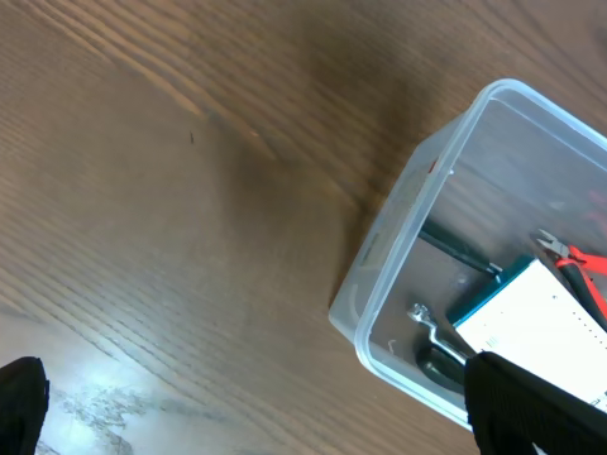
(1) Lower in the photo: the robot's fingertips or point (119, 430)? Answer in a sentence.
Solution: In the photo, point (119, 430) appears lower than the robot's fingertips.
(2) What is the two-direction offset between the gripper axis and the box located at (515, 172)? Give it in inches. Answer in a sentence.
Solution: Go 8.1 inches to the right and 1.4 inches down.
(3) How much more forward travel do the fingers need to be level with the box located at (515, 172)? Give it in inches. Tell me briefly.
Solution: About 10.2 inches, forward only.
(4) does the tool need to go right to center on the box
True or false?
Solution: true
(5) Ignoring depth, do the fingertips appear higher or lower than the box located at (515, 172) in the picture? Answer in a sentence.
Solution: The fingertips are lower in the picture.
